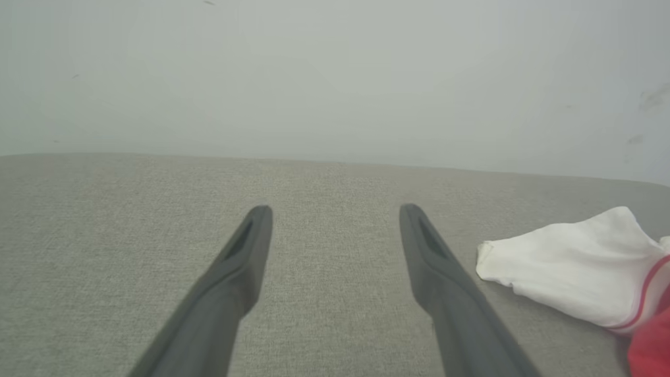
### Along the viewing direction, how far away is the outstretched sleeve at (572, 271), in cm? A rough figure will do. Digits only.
24

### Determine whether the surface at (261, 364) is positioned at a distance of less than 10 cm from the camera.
no

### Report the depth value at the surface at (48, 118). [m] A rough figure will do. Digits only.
0.52

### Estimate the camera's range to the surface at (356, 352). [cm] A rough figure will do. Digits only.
20

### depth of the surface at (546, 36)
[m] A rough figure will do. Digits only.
0.52

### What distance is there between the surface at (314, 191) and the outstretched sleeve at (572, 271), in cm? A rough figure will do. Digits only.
24

